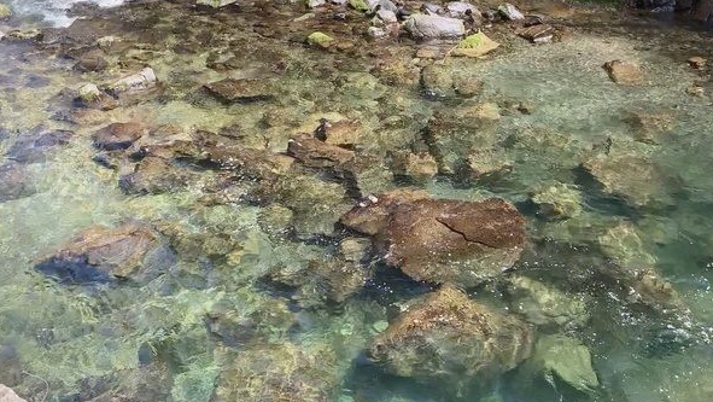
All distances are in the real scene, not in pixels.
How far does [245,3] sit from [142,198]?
34.5ft

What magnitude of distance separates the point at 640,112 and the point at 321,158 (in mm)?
5578

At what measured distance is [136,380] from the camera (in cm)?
693

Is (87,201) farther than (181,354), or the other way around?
(87,201)

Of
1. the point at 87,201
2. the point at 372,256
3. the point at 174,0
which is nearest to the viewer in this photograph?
the point at 372,256

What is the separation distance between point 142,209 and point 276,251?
7.48 feet

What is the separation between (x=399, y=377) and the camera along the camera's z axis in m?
6.60

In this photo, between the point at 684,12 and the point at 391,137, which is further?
the point at 684,12

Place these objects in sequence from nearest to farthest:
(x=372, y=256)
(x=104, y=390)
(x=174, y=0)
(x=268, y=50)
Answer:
1. (x=104, y=390)
2. (x=372, y=256)
3. (x=268, y=50)
4. (x=174, y=0)

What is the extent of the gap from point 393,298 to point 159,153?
16.7ft

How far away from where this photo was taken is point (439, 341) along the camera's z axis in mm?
6633

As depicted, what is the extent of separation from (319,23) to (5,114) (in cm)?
744

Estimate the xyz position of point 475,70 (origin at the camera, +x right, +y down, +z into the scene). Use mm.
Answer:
(2474, -2668, 13551)

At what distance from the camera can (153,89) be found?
1348 centimetres

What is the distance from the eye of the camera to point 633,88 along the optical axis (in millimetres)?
12087

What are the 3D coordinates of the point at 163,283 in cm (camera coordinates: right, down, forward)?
(-230, 101, 832)

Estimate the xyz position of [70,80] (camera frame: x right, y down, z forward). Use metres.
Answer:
(-5.53, -2.33, 14.02)

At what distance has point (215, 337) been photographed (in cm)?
742

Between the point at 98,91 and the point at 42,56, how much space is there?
10.5 ft

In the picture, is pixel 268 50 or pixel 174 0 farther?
pixel 174 0

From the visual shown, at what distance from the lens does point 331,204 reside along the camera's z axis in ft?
31.1

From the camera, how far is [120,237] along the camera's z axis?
886cm

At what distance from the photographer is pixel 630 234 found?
817 cm
